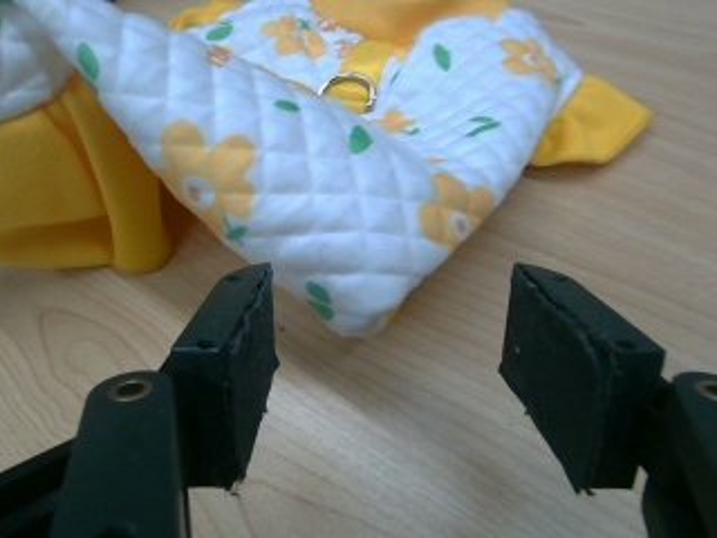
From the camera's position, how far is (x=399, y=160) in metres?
0.14

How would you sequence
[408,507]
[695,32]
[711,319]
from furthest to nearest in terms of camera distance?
1. [695,32]
2. [711,319]
3. [408,507]

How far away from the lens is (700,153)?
0.20 meters

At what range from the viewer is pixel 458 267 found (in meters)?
0.17

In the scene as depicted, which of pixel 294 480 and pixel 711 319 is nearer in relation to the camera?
pixel 294 480

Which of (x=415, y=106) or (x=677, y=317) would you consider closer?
(x=677, y=317)

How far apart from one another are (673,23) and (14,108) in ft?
0.99

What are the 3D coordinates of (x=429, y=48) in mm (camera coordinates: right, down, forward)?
(30, -95, 210)

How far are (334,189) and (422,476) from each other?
8.0 cm

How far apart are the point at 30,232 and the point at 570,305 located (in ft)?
0.53

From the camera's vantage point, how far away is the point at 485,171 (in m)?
0.16

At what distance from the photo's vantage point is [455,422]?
0.452 feet

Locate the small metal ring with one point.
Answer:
[348,88]

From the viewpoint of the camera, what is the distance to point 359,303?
13.1cm

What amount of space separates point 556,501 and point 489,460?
18mm

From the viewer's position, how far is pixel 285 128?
0.13 meters

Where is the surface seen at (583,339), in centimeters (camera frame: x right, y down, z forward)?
(3.4, 1.1, 7.4)

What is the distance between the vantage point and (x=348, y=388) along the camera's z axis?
0.15 metres
